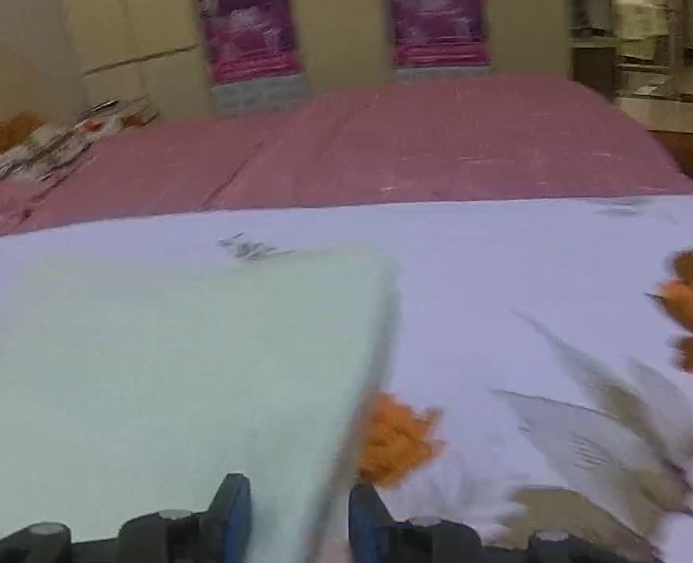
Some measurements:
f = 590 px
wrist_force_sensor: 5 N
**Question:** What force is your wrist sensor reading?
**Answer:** 5 N

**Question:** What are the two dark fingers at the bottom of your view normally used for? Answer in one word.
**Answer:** Gripping

**Question:** Which has the lower depth value, pixel (x=200, y=81) or pixel (x=162, y=171)?
**Answer:** pixel (x=162, y=171)

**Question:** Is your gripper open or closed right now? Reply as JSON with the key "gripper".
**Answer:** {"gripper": "open"}

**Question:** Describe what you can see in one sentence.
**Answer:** My two dark gripper fingers are over a white sheet with orange flowers and greyish leaves, with a pale green piece of material lying on it and a pink cover behind.

